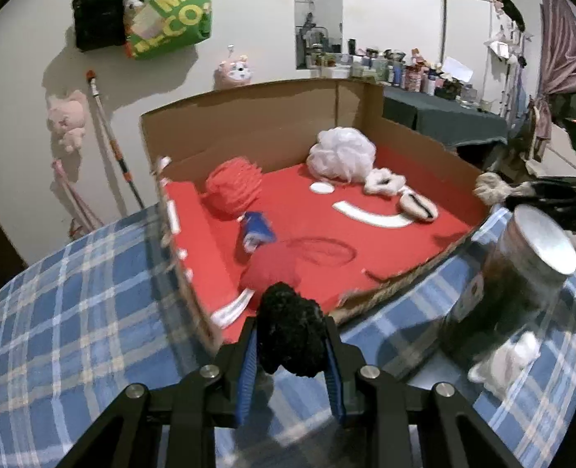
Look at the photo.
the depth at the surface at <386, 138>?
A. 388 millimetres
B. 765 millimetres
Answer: A
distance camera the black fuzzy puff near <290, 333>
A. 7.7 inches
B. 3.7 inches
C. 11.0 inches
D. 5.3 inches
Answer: B
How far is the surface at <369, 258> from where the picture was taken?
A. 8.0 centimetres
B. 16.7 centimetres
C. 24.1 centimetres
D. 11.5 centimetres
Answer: C
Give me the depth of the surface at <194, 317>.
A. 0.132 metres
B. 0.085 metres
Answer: A
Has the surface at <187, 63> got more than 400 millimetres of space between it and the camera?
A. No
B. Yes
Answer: B
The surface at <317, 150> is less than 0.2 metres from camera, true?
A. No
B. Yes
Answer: A
